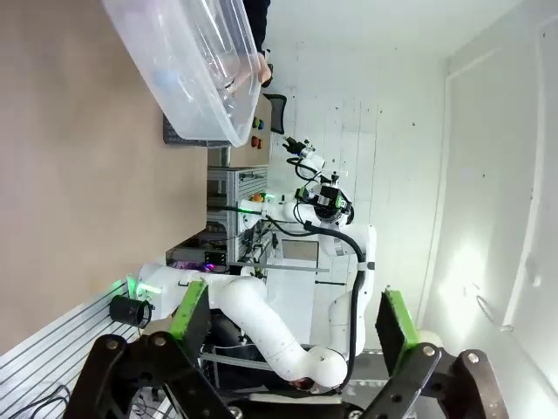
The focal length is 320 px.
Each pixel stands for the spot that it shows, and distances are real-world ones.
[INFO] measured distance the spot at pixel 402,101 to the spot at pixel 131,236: 3.5 m
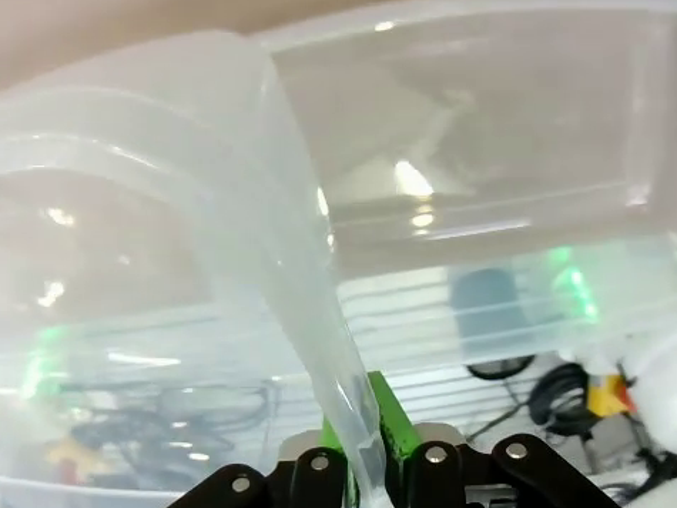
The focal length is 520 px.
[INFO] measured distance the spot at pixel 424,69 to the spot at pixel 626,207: 0.2 m
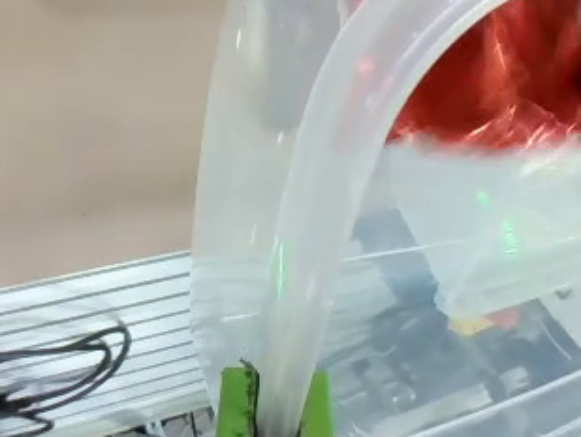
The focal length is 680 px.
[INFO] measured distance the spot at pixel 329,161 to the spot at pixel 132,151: 0.2 m
